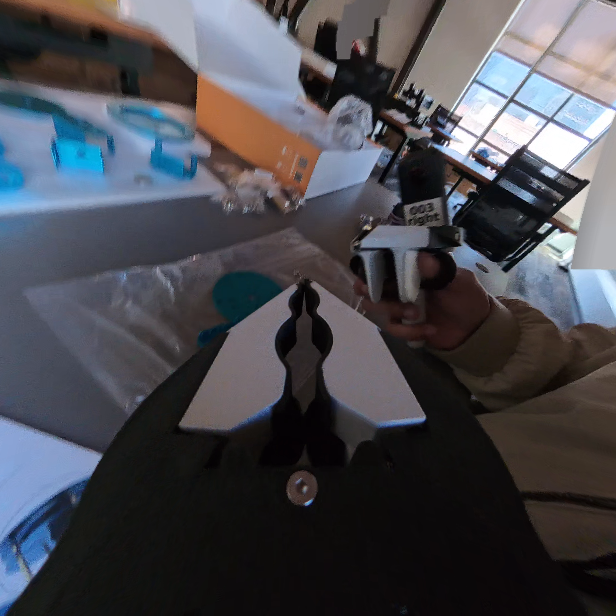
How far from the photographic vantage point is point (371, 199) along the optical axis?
2.092ft

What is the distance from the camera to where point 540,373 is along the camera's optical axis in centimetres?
26.8

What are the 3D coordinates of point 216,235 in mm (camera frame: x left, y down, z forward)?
(116, -92, 327)

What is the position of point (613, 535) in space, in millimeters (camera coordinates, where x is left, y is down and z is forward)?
(-171, 128, 145)

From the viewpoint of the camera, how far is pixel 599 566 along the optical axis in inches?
5.51

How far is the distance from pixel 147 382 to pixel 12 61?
1.973 m

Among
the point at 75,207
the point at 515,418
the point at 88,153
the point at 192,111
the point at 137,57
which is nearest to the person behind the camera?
the point at 515,418

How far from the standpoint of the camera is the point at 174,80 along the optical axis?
8.705ft

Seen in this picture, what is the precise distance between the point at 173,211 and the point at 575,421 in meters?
0.449

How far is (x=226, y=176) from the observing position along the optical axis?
43.6cm

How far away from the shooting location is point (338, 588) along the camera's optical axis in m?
0.039

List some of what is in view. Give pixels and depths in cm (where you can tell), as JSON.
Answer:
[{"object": "blue bracket", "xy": [209, 334]}, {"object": "white tray", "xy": [100, 200], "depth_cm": 28.7}, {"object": "clear plastic bag", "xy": [140, 310]}]

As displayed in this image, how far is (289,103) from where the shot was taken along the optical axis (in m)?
0.671

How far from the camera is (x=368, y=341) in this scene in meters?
0.091

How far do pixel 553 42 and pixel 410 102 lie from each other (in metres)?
2.789

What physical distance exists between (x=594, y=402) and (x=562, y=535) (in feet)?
0.348

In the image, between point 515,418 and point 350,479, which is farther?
point 515,418

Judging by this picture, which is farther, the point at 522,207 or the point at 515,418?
the point at 522,207
